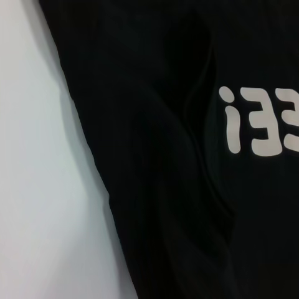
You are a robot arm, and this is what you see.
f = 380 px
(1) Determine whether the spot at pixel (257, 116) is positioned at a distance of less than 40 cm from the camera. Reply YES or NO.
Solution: YES
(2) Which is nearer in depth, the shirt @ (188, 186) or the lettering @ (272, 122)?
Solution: The shirt
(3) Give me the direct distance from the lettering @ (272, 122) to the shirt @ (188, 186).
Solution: 12.3 cm
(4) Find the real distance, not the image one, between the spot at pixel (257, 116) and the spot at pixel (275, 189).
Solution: 5.6 cm
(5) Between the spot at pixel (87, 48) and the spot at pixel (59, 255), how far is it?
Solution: 11.4 cm
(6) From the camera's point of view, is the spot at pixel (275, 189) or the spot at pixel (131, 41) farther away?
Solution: The spot at pixel (275, 189)
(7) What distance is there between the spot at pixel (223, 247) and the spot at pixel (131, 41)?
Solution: 13.4 cm
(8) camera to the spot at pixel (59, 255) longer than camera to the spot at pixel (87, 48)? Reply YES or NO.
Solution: NO
